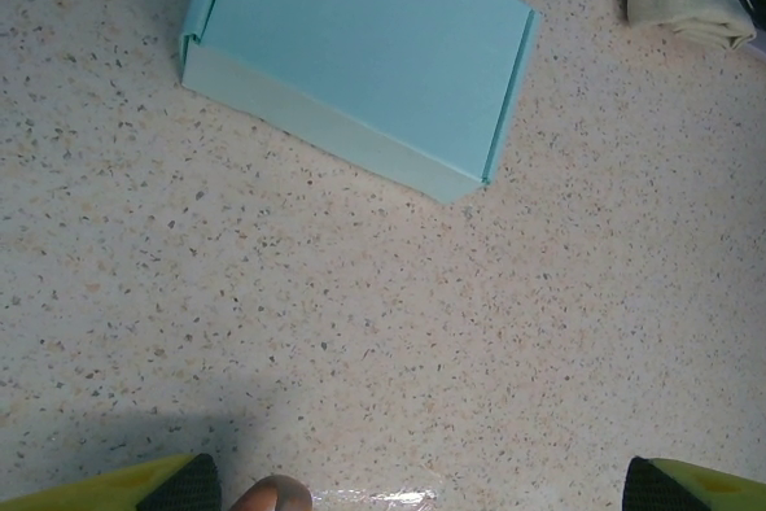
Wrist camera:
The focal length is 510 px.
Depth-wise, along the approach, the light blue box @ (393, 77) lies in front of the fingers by 18.7 centimeters.
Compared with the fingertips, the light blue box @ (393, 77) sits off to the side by 1.5 centimeters to the left.
